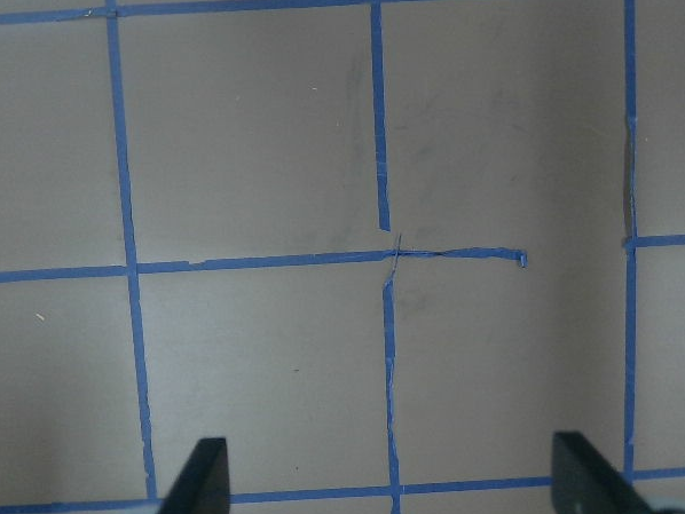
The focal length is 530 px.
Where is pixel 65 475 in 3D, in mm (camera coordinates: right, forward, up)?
(-274, 527, -217)

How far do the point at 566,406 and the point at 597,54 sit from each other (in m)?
0.336

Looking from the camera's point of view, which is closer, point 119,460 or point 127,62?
point 127,62

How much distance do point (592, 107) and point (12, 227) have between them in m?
0.553

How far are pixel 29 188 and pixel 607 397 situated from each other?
1.931 ft

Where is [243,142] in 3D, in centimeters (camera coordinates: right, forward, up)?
(-9.2, 49.3, 10.6)

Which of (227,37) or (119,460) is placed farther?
(119,460)

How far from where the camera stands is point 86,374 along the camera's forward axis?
0.516m

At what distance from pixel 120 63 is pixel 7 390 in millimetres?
333

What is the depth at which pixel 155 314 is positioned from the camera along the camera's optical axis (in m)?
0.510

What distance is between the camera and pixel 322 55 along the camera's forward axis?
484mm

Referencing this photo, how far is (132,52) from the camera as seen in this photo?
1.587 ft

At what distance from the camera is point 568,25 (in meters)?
0.481

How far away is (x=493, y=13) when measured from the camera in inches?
18.91

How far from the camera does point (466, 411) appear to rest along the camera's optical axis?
52.1 cm

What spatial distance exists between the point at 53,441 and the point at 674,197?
644mm

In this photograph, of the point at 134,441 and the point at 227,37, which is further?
the point at 134,441

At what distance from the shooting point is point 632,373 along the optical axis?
0.517 meters

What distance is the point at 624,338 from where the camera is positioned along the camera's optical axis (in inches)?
20.20

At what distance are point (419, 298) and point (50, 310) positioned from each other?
13.88 inches

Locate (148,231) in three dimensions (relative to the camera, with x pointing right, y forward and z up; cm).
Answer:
(-18.2, 50.1, 2.4)
